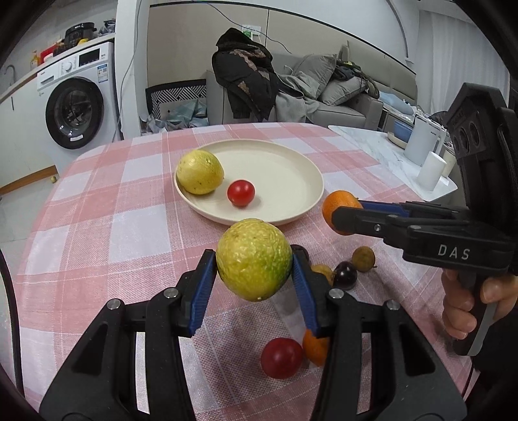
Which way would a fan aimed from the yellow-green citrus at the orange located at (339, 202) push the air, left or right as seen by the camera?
right
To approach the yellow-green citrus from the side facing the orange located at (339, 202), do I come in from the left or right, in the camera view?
right
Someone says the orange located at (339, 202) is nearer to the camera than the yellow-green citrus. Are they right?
no
